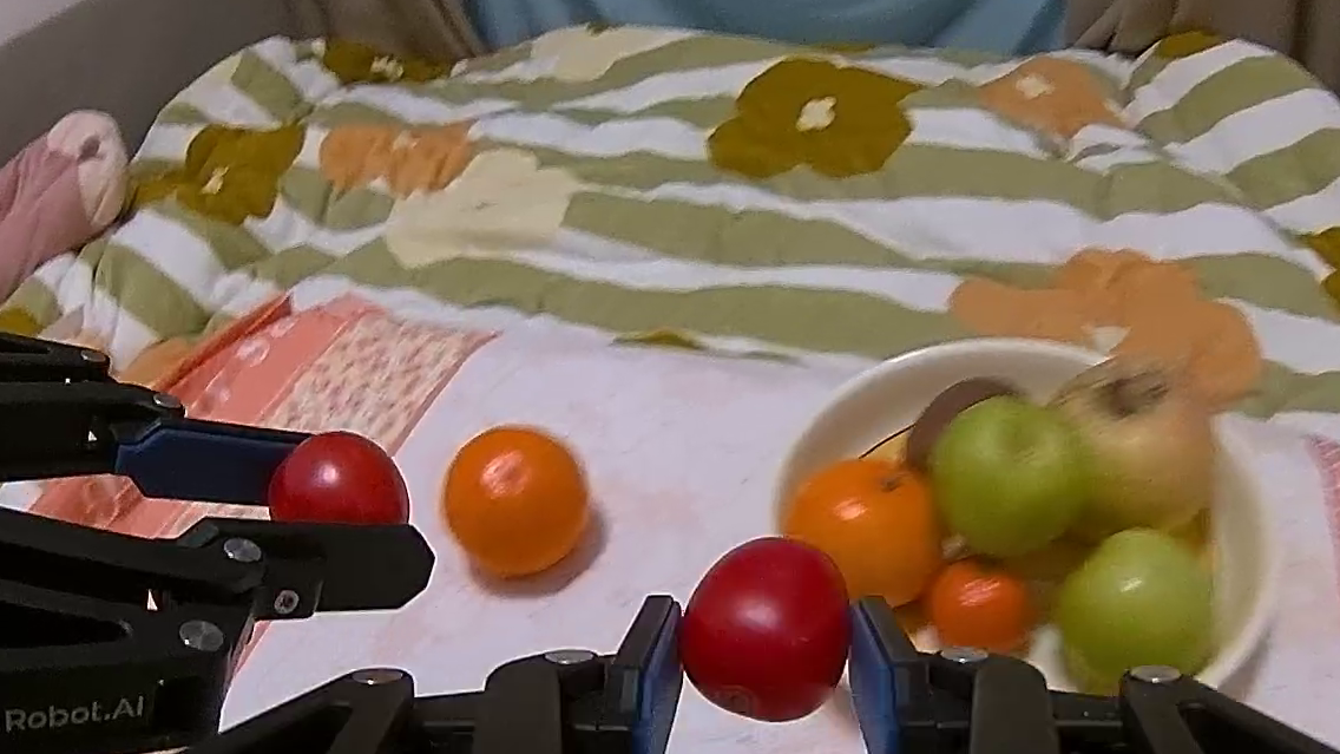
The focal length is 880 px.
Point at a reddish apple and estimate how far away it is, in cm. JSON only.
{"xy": [768, 622], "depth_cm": 13.1}
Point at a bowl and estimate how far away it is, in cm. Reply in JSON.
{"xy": [873, 404], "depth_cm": 38.4}
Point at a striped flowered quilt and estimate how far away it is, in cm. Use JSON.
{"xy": [1188, 202], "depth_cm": 81.0}
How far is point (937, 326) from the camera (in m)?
0.750
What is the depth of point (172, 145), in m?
1.115
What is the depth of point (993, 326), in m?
0.746
